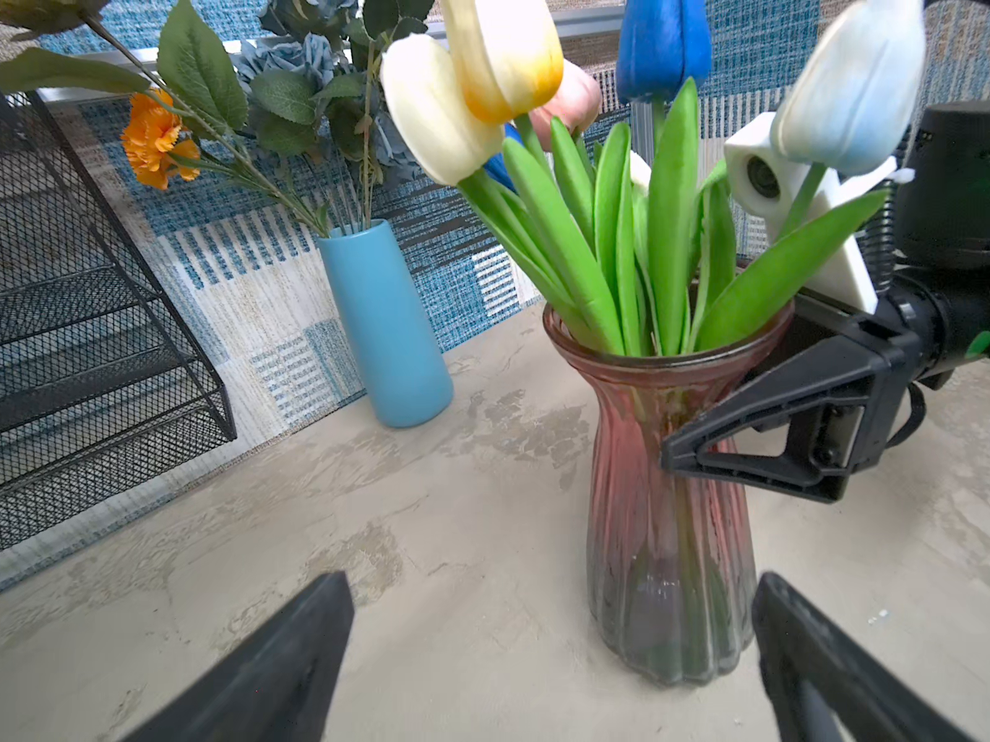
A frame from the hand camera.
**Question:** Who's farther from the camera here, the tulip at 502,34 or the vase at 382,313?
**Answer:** The vase

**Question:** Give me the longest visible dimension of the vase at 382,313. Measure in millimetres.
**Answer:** Around 211 mm

